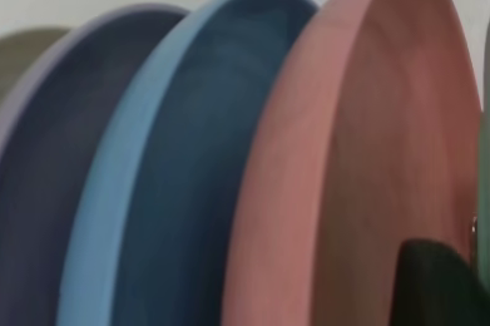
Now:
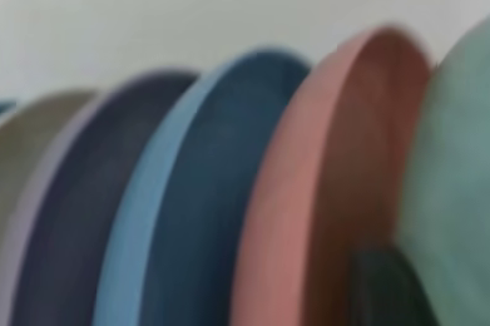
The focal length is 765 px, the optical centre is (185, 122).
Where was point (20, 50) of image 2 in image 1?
out of view
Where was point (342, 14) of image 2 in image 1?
out of view
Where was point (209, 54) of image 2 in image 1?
[207, 0]
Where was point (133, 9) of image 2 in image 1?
out of view
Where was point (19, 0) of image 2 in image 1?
out of view
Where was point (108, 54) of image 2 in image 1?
out of view
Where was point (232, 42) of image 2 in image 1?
out of view
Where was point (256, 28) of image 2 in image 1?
out of view
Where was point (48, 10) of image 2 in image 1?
out of view
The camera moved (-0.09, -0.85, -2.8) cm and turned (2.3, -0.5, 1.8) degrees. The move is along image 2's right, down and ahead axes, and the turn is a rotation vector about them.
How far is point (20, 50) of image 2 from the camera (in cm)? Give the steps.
Match in image 1: out of view, so can't triangulate
Estimated depth ≈ 45.0 cm
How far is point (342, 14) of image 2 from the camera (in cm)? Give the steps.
Match in image 1: out of view, so can't triangulate
Estimated depth ≈ 36.1 cm
